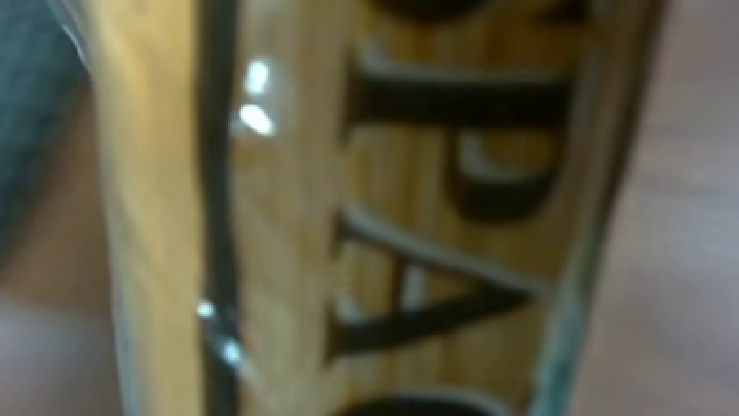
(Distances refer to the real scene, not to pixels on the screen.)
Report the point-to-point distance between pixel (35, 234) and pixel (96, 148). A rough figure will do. 106 millimeters.
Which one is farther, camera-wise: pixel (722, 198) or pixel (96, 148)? Pixel (96, 148).
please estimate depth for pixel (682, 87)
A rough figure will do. 372 millimeters.
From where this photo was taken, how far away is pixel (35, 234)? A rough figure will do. 573 millimeters.
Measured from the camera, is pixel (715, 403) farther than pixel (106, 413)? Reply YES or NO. NO.
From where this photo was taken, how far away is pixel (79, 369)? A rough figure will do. 526 millimeters.
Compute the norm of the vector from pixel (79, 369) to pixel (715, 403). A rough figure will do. 466 millimeters.
